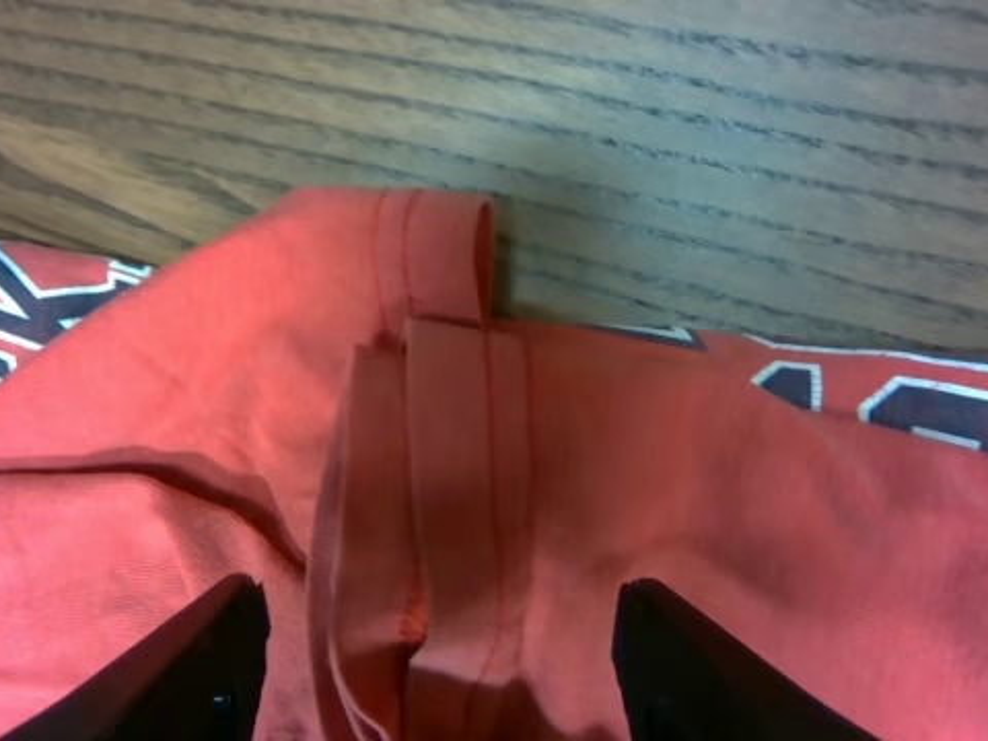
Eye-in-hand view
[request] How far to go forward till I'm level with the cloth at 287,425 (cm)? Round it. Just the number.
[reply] 4
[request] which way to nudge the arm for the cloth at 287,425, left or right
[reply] left
